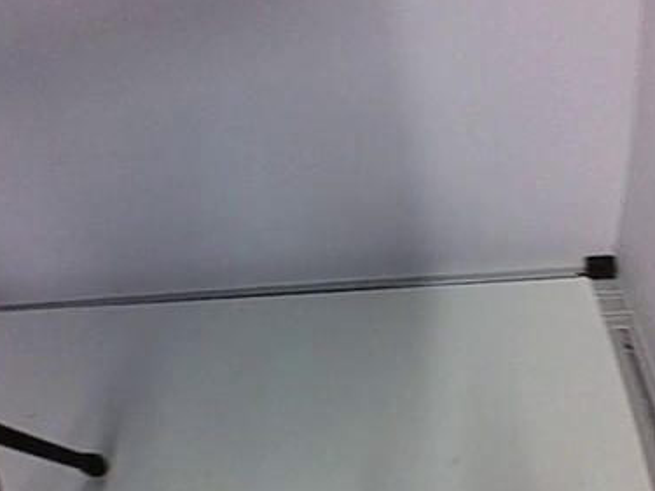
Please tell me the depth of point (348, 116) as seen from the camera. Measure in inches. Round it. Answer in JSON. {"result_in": 20}
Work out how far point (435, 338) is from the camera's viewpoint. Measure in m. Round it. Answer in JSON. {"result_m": 0.50}
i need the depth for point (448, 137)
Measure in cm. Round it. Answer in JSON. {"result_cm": 51}
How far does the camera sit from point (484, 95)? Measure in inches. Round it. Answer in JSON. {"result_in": 19}
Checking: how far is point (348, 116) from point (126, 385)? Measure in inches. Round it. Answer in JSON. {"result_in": 12}
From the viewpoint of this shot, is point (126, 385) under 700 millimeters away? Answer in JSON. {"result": true}
